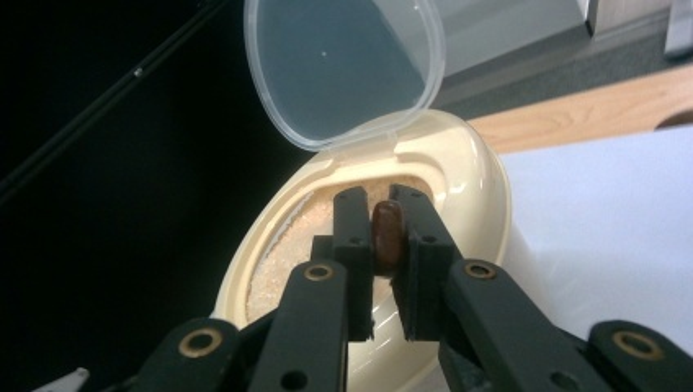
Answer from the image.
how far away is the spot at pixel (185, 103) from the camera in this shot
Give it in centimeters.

Depth: 115.9 centimeters.

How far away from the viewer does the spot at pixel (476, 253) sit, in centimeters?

Depth: 14.2 centimeters.

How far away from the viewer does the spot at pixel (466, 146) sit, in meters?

Depth: 0.177 meters.

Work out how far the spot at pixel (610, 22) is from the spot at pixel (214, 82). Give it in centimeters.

Roughly 160.7 centimeters in a straight line.

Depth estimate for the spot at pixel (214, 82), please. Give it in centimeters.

The spot at pixel (214, 82) sits about 122.3 centimeters away.

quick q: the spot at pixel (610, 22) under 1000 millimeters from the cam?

no

